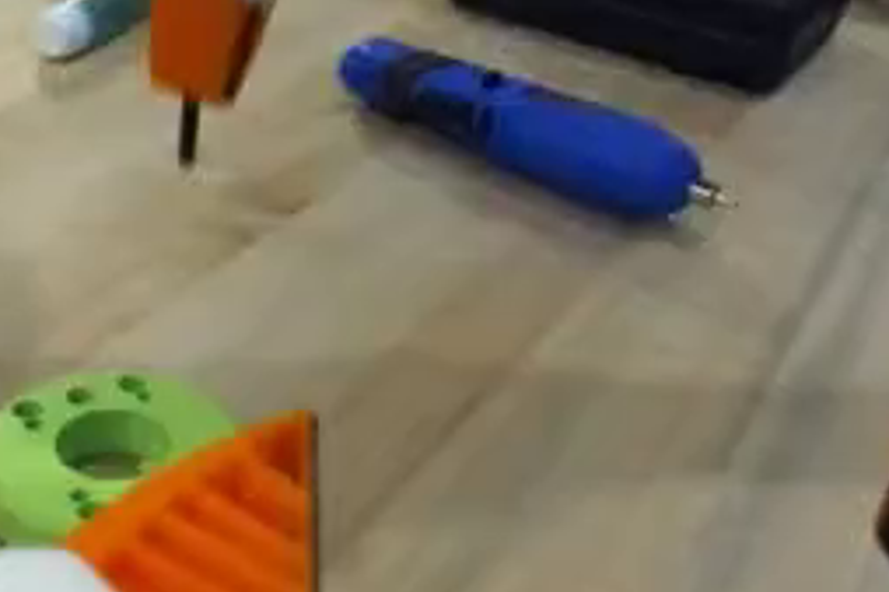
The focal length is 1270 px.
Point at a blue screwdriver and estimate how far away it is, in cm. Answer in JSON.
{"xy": [603, 155], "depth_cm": 60.8}
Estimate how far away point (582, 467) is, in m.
0.466
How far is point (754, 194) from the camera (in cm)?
66.7
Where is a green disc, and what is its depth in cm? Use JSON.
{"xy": [96, 429], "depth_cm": 43.5}
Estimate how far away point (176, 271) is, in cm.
55.4
